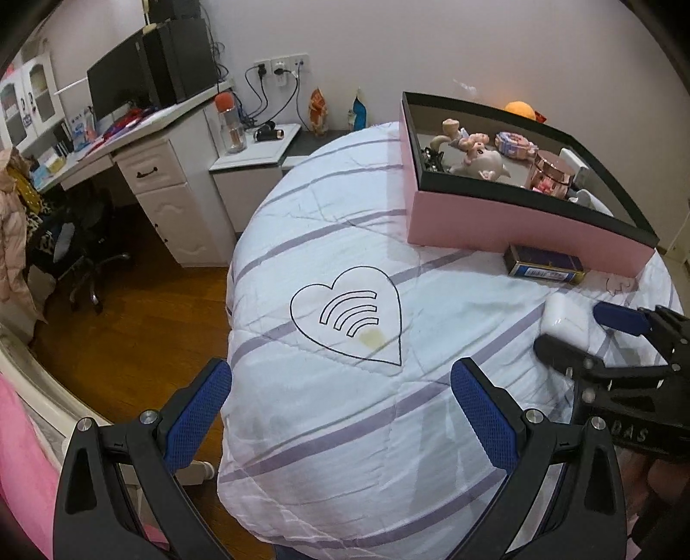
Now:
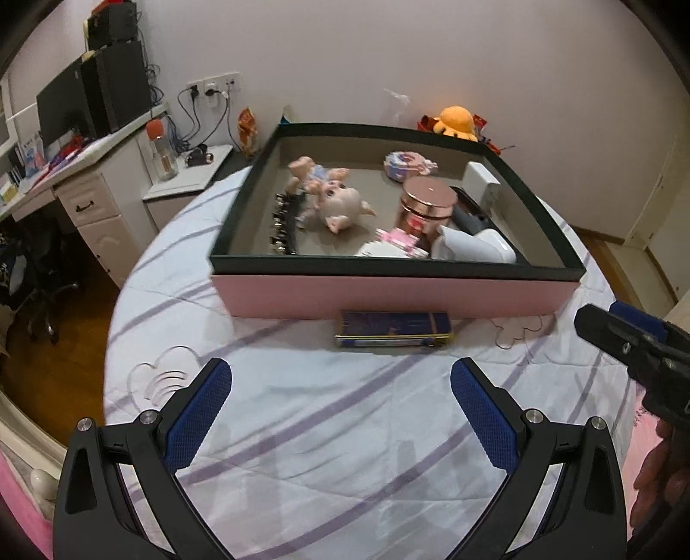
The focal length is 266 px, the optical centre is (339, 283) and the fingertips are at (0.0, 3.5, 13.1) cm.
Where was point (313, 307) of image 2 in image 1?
[488, 239]
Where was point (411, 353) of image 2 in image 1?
[559, 286]
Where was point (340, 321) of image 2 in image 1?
[514, 250]
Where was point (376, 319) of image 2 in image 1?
[536, 253]
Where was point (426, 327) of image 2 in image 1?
[569, 264]
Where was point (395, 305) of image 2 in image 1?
[546, 245]
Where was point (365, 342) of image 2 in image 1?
[532, 270]
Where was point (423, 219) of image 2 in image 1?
[553, 182]
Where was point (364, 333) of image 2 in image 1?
[533, 262]
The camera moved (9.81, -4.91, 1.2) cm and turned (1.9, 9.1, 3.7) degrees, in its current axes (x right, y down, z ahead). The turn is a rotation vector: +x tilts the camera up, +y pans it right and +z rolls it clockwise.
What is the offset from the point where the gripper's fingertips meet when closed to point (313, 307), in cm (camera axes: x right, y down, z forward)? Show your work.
Match in image 1: (488, 239)
Lens distortion: too large to triangulate
Depth: about 17.1 cm
Right of the camera = (x - centre x) * depth / focal length = (313 - 339) * 17.1 / 266 = -1.7 cm
Down from the camera = (y - centre y) * depth / focal length = (307 - 283) * 17.1 / 266 = 1.5 cm
From the fingertips = (right, down, depth) - fingertips = (-1.7, 1.5, 17.1) - (0.0, 3.5, 13.1) = (-1.7, -2.0, 4.0) cm
Between the fingers? no
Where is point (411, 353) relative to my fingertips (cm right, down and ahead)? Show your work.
Match in image 1: (559, 286)
Lens distortion: too large to triangulate
Depth: about 16.8 cm
Right of the camera: about 4.8 cm
Down from the camera: about 4.6 cm
From the fingertips = (right, down, depth) - fingertips = (4.8, 4.6, 16.8) - (0.0, 3.5, 13.1) = (4.8, 1.1, 3.7) cm
Between the fingers? no
